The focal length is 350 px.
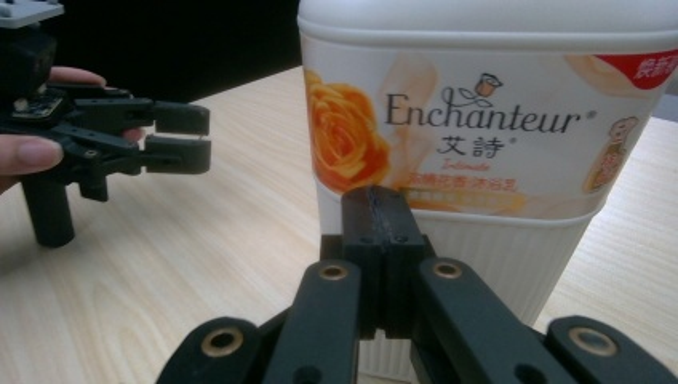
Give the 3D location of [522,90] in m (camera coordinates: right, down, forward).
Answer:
(0.042, -0.023, 0.079)

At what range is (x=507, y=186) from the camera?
0.093 metres

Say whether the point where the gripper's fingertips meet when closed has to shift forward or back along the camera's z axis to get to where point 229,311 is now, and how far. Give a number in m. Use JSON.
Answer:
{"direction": "forward", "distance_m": 0.110}

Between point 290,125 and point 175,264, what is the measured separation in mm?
226

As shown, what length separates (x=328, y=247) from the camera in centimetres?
8.9

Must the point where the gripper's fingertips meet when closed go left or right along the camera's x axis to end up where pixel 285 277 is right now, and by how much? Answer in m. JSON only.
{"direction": "left", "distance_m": 0.046}

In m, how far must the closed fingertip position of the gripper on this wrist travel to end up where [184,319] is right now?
0.168

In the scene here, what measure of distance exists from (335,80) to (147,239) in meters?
0.255

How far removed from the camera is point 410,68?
0.080m

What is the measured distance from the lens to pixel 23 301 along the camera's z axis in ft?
0.778

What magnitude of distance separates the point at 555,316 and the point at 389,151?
7.11 inches

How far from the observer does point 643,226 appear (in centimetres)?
26.0

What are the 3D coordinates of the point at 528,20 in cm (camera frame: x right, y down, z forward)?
(3.9, -3.6, 7.1)

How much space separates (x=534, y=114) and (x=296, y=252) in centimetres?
20.5

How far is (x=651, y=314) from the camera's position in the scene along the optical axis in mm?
203

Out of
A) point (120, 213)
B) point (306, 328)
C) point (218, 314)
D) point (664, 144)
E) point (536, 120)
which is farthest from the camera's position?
point (664, 144)

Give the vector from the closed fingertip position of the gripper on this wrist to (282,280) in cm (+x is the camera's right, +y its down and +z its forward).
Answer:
(-4.8, 5.3, 12.8)

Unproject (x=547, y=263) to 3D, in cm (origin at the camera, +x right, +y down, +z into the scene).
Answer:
(6.7, 2.2, 11.1)

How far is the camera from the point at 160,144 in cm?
22.1

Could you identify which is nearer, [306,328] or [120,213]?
[306,328]

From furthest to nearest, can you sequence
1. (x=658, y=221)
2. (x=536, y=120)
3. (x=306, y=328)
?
(x=658, y=221) → (x=536, y=120) → (x=306, y=328)

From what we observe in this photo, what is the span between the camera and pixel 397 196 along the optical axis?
0.320 feet

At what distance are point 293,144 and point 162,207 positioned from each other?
149 mm

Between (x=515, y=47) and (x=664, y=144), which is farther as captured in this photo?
(x=664, y=144)

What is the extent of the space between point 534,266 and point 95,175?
227 millimetres

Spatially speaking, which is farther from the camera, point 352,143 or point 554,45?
point 352,143

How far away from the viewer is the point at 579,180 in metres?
0.088
